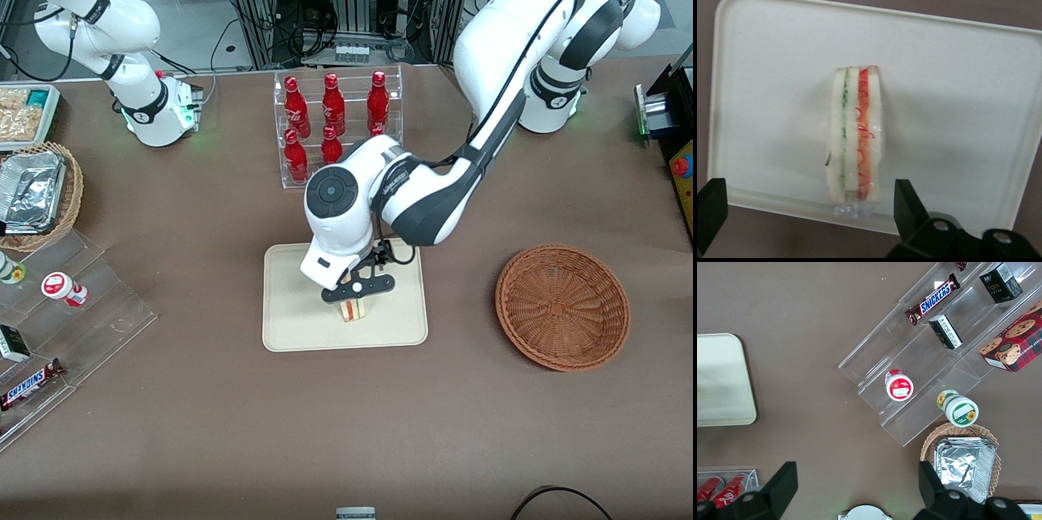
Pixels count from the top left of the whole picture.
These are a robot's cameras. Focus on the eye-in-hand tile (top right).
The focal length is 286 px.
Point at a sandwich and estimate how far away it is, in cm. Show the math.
Position in the image: (856, 136)
Opposite edges: (829, 138), (883, 143)
Span in the image = √((883 − 829)² + (143 − 138)²) = 54 px
Actual span ≈ 5.5 cm
Depth = focal length × actual span ÷ span in the image = 286 × 5.5 ÷ 54 = 29.1 cm
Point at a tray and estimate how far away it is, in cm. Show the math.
Position in the image: (774, 73)
Opposite edges: (710, 96), (1039, 142)
Span in the image = √((1039 − 710)² + (142 − 96)²) = 332 px
Actual span ≈ 39.1 cm
Depth = focal length × actual span ÷ span in the image = 286 × 39.1 ÷ 332 = 33.7 cm
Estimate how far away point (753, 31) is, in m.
0.33
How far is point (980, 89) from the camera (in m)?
0.32
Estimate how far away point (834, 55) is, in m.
0.33
